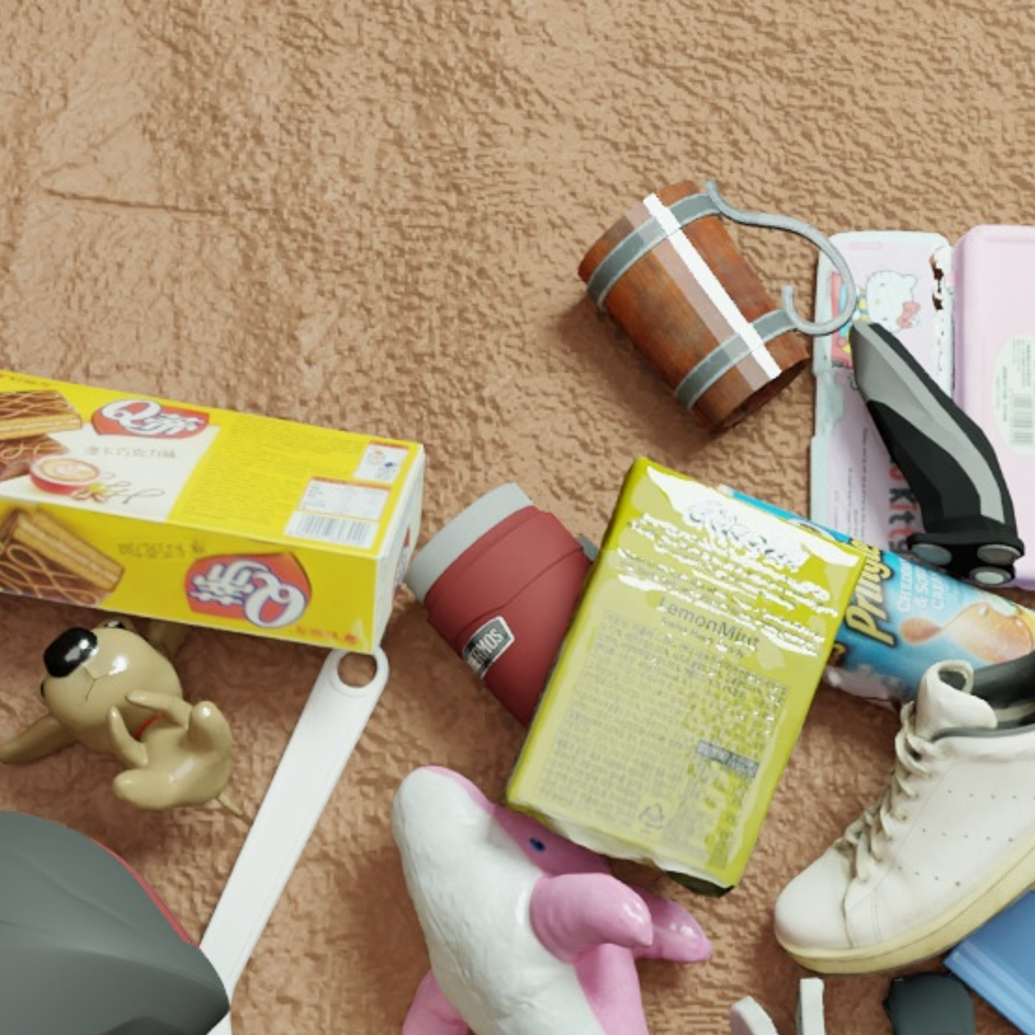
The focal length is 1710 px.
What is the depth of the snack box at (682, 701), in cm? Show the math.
Edge pixels: (749, 504), (610, 857)
Actual size ≈ 17.9 cm
Apparent size = √((749 - 610)² + (857 - 504)²) = 379 px
Distance from the camera = focal length × actual size / apparent size = 1710 × 17.9 / 379 = 80.8 cm
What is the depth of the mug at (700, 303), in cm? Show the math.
Edge pixels: (646, 196), (797, 370)
Actual size ≈ 12.2 cm
Apparent size = √((797 - 646)² + (370 - 196)²) = 230 px
Distance from the camera = focal length × actual size / apparent size = 1710 × 12.2 / 230 = 90.7 cm
